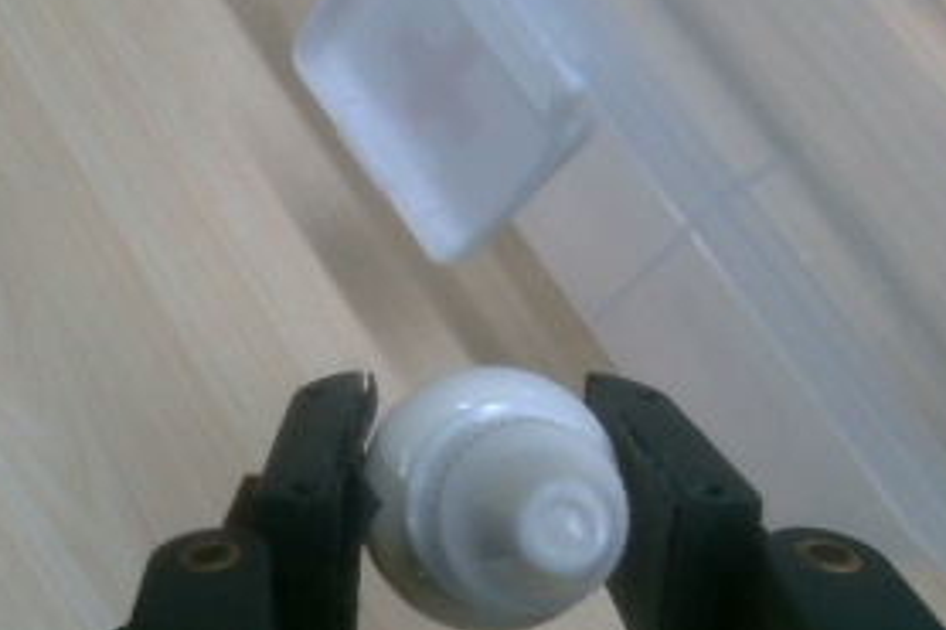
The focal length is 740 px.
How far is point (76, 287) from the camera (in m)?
0.23
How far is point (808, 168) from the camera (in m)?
0.24
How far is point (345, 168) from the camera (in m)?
0.23
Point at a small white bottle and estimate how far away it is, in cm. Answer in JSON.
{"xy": [495, 495], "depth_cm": 7.1}
